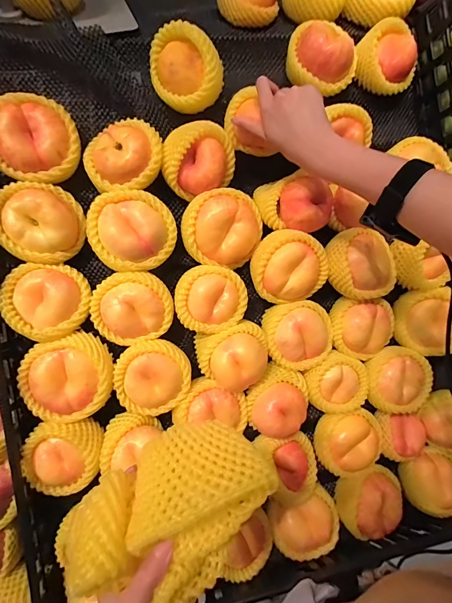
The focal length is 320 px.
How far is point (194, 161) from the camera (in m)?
0.400
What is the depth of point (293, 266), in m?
0.421
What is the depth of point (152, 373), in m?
0.424
